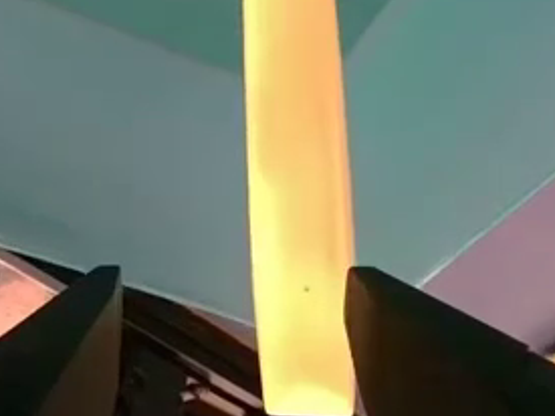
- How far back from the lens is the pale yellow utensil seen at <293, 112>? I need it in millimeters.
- Roughly 112 mm from the viewpoint.
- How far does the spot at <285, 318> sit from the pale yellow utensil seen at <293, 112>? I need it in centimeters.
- Somewhere around 3.7 cm.
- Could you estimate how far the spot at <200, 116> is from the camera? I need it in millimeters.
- Maybe 189 mm.
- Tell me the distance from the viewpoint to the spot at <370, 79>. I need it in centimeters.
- 18.1 cm or so.
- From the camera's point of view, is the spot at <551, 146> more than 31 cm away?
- Nope
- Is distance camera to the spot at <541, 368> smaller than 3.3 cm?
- Nope
